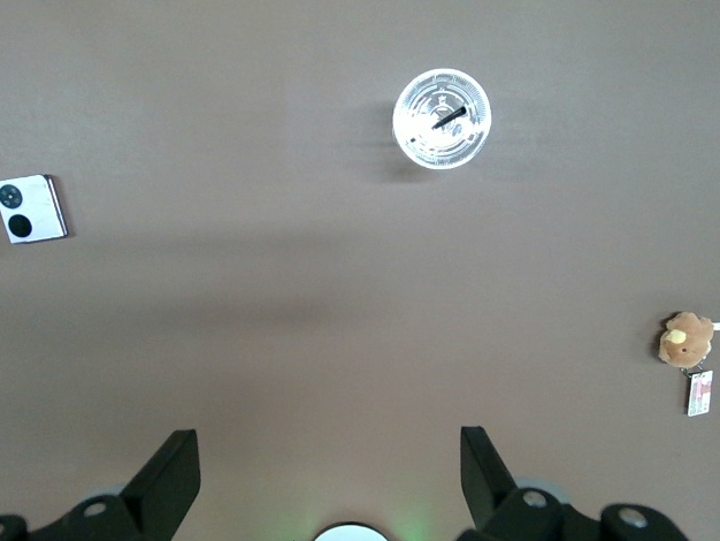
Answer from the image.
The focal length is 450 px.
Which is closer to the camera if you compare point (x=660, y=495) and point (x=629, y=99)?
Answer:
point (x=629, y=99)
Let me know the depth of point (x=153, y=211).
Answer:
about 61.6 cm
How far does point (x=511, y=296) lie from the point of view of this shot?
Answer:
about 63.1 cm
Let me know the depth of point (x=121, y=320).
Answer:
about 65.5 cm
